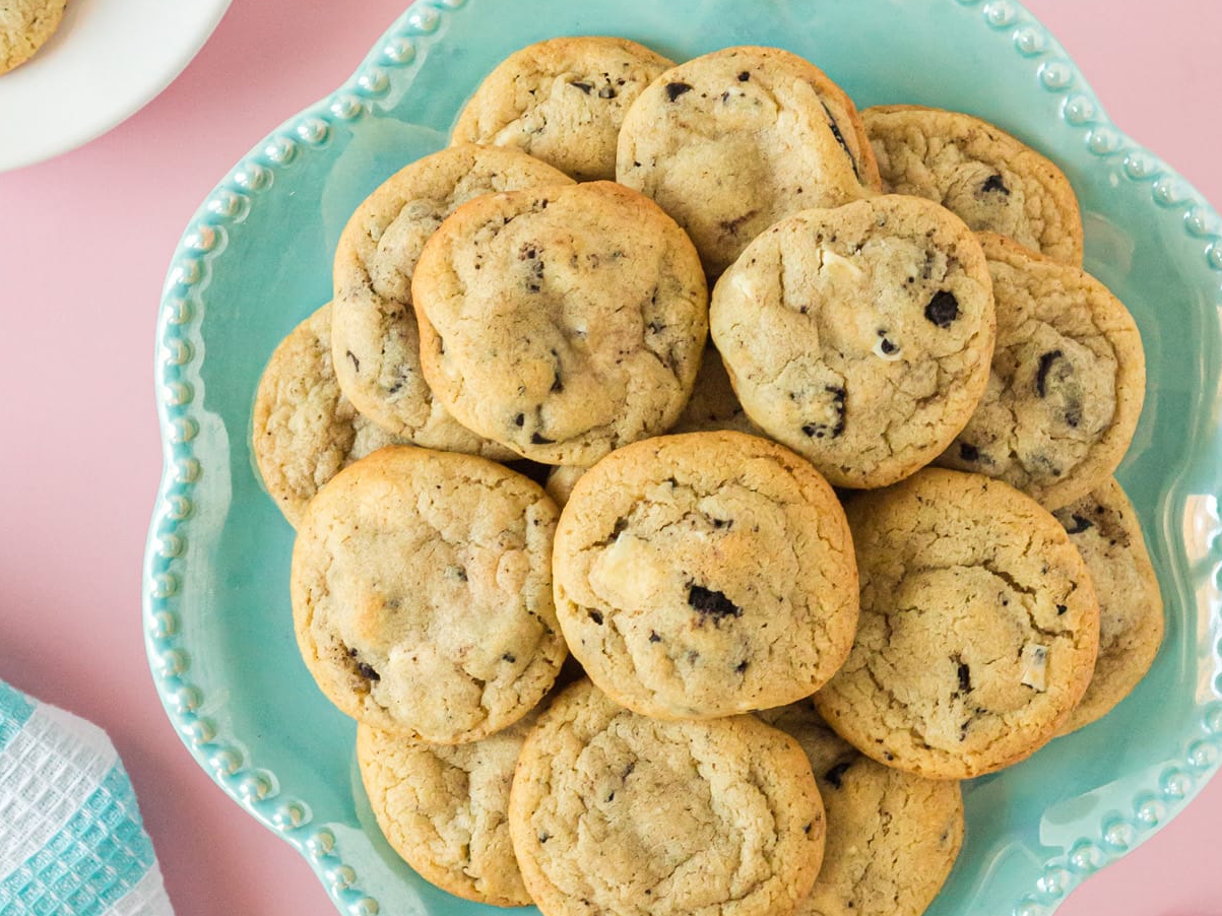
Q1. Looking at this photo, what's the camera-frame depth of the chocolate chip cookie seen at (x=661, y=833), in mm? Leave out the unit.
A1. 502

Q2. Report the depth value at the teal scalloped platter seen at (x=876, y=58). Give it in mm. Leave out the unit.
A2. 540

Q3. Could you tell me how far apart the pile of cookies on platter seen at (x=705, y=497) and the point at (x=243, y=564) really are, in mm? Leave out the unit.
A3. 137

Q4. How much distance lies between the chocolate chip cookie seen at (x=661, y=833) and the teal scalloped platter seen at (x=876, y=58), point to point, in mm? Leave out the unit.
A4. 193

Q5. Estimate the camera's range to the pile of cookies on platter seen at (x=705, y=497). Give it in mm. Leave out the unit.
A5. 479

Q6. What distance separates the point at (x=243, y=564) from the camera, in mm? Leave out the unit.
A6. 551

